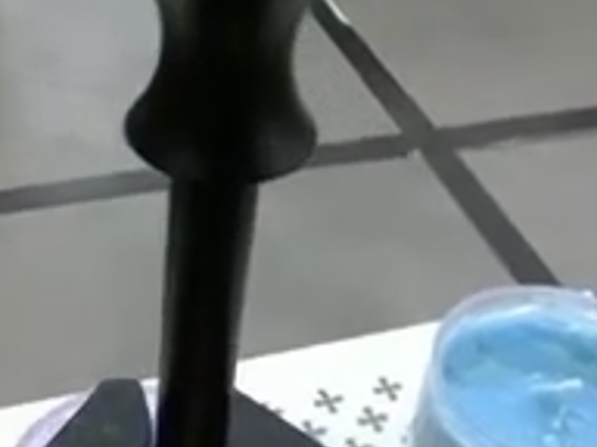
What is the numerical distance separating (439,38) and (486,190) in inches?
23.66

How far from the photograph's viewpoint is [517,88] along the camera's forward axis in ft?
8.001

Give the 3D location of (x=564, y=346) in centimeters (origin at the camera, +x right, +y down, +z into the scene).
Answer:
(5.4, 2.6, 22.8)

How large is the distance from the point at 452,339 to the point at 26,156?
1.878 metres

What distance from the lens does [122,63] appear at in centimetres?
232.7

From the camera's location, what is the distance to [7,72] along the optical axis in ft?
7.323

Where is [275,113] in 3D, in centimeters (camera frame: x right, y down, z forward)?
(-0.2, -0.8, 7.3)

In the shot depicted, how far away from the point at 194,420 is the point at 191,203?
20mm

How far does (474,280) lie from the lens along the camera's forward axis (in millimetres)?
1897

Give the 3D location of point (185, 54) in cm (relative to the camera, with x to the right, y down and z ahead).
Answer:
(-0.8, -1.2, 6.9)

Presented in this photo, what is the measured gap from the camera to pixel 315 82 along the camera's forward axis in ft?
7.713

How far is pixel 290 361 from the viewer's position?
0.265m

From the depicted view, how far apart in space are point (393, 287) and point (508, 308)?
163.1cm

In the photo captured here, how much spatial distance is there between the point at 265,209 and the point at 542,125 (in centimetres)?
70.0

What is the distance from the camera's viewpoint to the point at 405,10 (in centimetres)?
266.0

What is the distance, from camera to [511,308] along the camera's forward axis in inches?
9.19

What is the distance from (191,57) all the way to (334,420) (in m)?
0.196

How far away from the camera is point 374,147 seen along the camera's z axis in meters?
2.181
